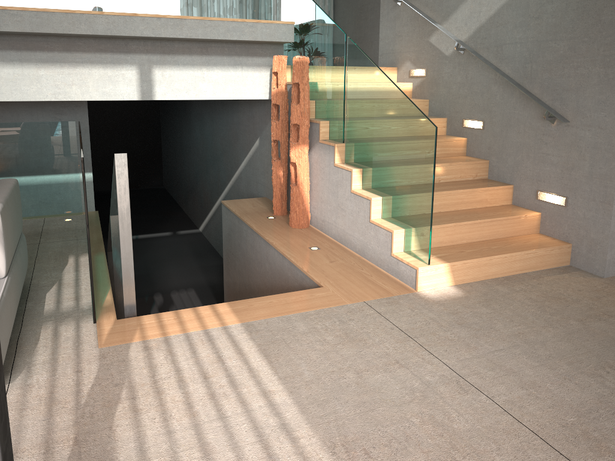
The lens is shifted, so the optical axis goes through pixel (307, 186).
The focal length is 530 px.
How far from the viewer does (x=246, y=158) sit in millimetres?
7112

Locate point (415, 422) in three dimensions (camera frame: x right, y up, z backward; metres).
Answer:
(0.45, -0.99, -2.22)

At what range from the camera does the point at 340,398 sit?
7.83 feet

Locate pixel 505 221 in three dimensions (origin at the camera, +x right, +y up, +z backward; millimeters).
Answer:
(1576, -281, -4227)

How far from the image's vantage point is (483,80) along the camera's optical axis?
4.88 m

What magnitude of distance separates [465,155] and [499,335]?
251 cm

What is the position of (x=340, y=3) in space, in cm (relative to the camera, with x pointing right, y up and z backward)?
(80, 449, -1303)

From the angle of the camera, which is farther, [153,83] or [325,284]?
[153,83]

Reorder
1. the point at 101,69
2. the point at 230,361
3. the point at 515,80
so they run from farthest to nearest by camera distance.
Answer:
the point at 101,69 > the point at 515,80 > the point at 230,361

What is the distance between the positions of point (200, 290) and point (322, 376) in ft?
16.9

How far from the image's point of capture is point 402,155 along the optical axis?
381 cm

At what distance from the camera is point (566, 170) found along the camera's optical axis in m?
4.11

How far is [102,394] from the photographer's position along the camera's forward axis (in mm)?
2399

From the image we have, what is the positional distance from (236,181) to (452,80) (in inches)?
141

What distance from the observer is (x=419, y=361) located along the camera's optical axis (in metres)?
2.71

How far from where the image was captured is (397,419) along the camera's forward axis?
2.24 meters

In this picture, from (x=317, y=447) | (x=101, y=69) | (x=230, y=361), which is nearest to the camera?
(x=317, y=447)

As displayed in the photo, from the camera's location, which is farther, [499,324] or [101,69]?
[101,69]

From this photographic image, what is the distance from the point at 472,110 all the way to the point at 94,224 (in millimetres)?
3813

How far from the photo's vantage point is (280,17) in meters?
12.8

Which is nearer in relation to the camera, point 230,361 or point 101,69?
point 230,361

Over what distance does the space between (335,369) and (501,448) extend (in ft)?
2.75

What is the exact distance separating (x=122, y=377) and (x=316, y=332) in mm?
1051
